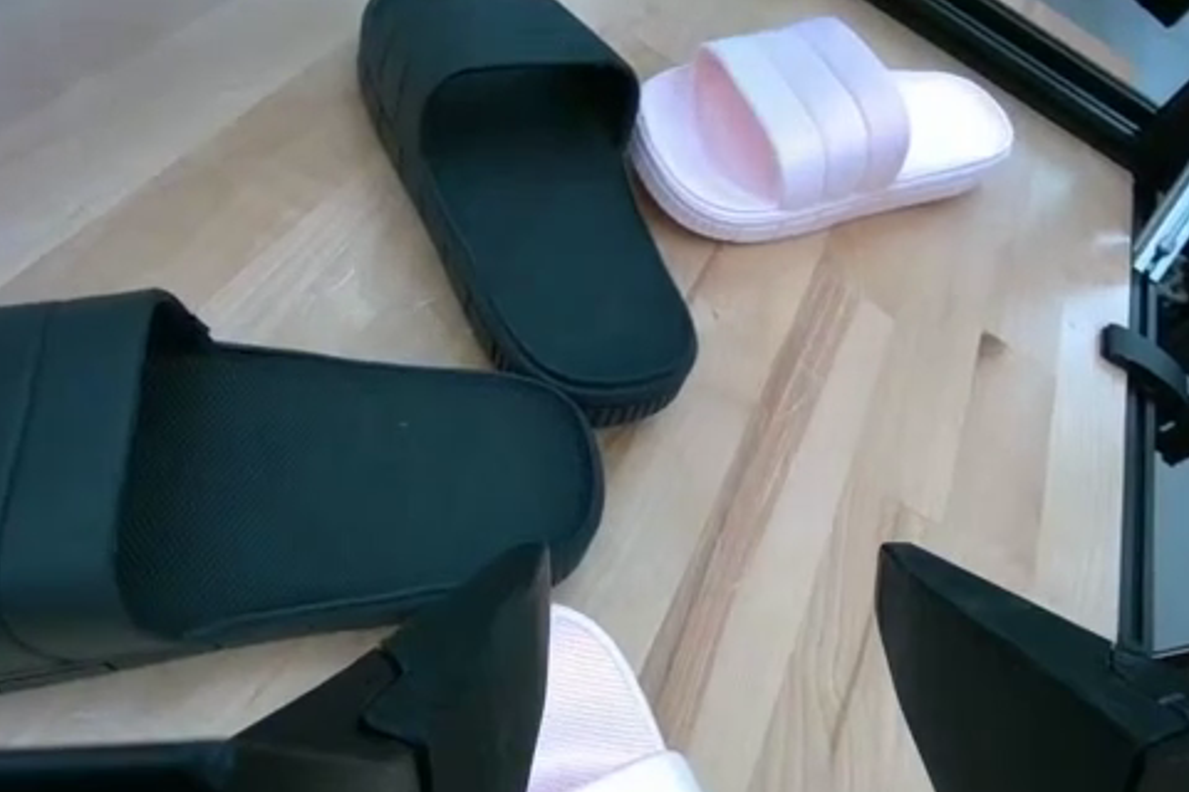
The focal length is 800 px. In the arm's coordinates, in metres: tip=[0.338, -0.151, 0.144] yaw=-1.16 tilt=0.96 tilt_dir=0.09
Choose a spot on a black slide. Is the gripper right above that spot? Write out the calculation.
Black slide: at (561, 322)
Where the gripper would land: (464, 746)
Offset right in the image: about 0.013 m
Offset up in the image: about 0.138 m
Image right, in the arm's axes = (cos(yaw), sin(yaw)) = (cos(-1.16), sin(-1.16)) = (0.399, -0.917)
Image up, in the arm's axes = (-sin(yaw), cos(yaw)) = (0.917, 0.399)
Move = offset right * image right + offset up * image up = 0.013 * (0.399, -0.917) + 0.138 * (0.917, 0.399) = (0.132, 0.043) m
Target = tip + move = (0.338, -0.151) + (0.132, 0.043) = (0.470, -0.108) m
Length of the move = sqrt(0.132^2 + 0.043^2) = 0.139 m
Lined up (within 0.02 m)? 0.139 >= 0.02, so no
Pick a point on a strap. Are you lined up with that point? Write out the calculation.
Strap: at (449, 30)
Where the gripper would land: (464, 746)
Offset right in the image: about -0.044 m
Offset up in the image: about 0.239 m
Image right, in the arm's axes = (cos(yaw), sin(yaw)) = (cos(-1.16), sin(-1.16)) = (0.399, -0.917)
Image up, in the arm's axes = (-sin(yaw), cos(yaw)) = (0.917, 0.399)
Move = offset right * image right + offset up * image up = -0.044 * (0.399, -0.917) + 0.239 * (0.917, 0.399) = (0.202, 0.136) m
Target = tip + move = (0.338, -0.151) + (0.202, 0.136) = (0.540, -0.015) m
Length of the move = sqrt(0.202^2 + 0.136^2) = 0.244 m
Lined up (within 0.02 m)? 0.244 >= 0.02, so no
